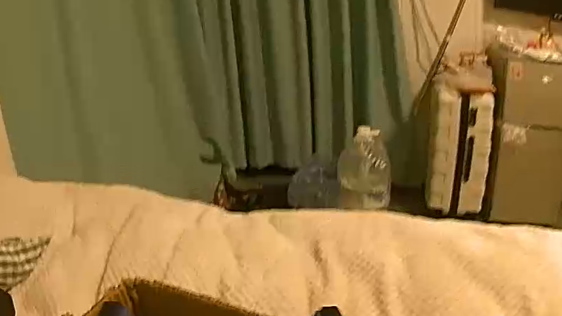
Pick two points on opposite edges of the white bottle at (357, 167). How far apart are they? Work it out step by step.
Physical size: about 23.9 cm
Edges: (337, 167), (390, 167)
Size in the image = 390 - 337 = 53 px
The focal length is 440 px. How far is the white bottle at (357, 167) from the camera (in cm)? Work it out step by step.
Distance from the camera = focal length * physical size / size in the image = 440 * 23.9 / 53 = 198.4 cm
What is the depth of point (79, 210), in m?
0.835
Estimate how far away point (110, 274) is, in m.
0.635
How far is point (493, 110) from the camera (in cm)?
166.9
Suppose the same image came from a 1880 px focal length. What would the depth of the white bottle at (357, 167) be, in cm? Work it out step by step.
Distance from the camera = focal length * physical size / size in the image = 1880 * 23.9 / 53 = 847.8 cm
